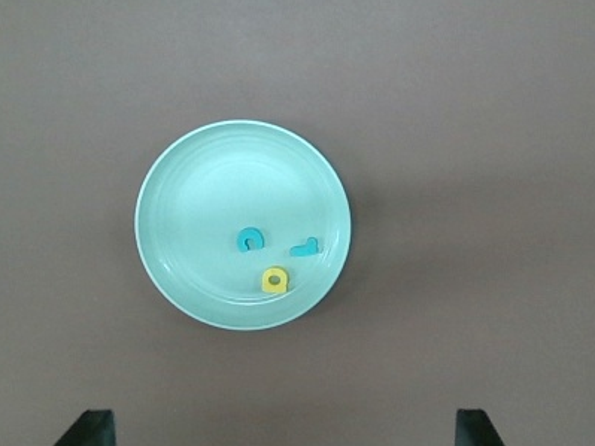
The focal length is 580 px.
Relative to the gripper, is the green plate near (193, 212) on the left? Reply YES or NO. YES
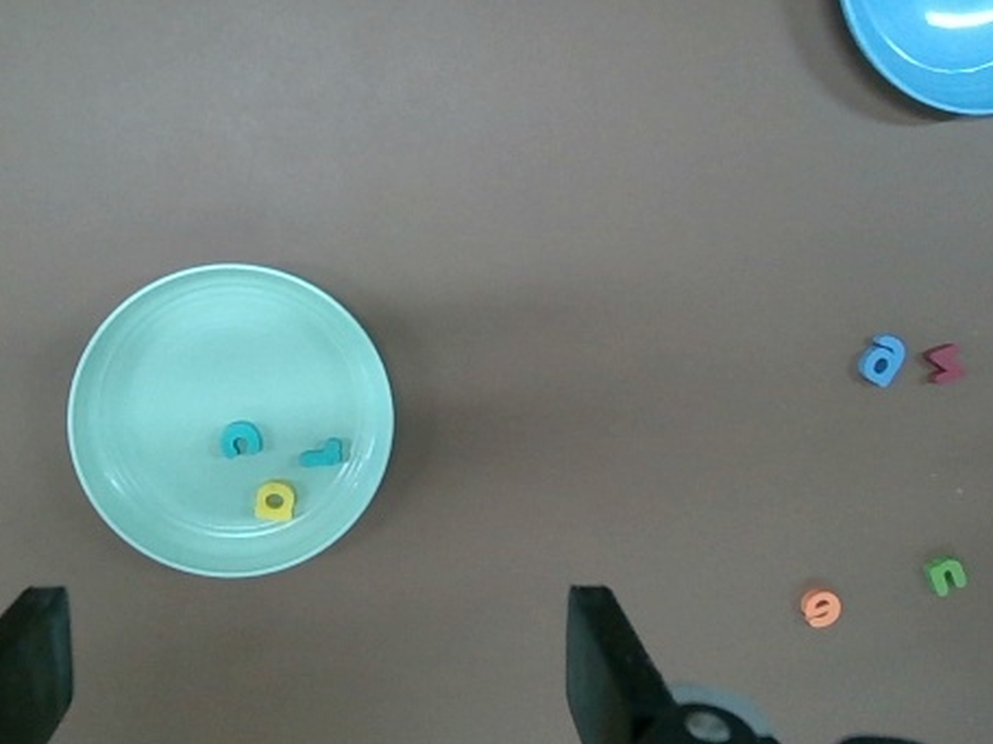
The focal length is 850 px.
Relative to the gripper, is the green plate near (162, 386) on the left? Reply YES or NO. YES
